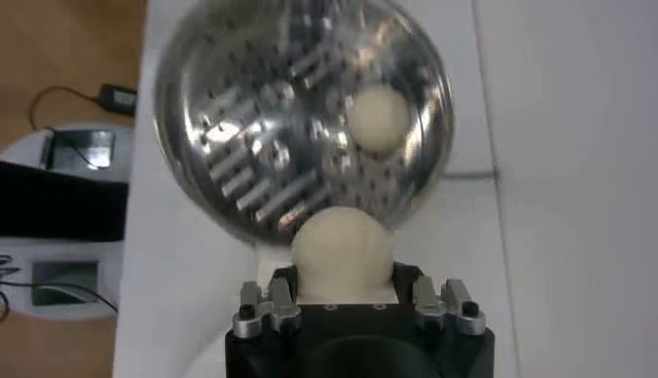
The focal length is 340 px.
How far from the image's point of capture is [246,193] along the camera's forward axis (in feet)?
1.239

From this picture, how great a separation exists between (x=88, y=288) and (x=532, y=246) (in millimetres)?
1085

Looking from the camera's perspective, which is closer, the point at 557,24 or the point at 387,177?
the point at 387,177

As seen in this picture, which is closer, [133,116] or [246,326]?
[246,326]

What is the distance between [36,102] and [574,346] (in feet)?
5.601

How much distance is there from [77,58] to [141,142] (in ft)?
3.655

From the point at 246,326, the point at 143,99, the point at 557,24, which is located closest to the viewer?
the point at 246,326

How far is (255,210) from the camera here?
376 millimetres

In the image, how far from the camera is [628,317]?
0.353 m

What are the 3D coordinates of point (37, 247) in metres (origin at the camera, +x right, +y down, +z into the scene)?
(-0.812, 0.143, 0.924)

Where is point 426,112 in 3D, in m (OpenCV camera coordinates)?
(0.104, -0.091, 0.372)

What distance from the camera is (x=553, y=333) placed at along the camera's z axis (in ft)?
1.492

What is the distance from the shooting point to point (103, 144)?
1.049 metres

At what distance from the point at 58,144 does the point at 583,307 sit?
1332 mm

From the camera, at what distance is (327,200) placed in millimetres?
389

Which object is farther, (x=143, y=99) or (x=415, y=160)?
(x=143, y=99)

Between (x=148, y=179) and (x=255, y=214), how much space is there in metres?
0.240

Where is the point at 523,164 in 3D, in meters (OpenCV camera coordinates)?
(0.291, -0.046, 0.511)

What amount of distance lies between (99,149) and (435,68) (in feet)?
3.565

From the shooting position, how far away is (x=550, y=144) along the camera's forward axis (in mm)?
458

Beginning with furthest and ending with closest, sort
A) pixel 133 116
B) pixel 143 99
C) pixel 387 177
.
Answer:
1. pixel 133 116
2. pixel 143 99
3. pixel 387 177

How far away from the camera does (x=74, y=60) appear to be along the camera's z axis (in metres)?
1.281

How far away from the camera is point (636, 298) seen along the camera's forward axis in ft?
1.129
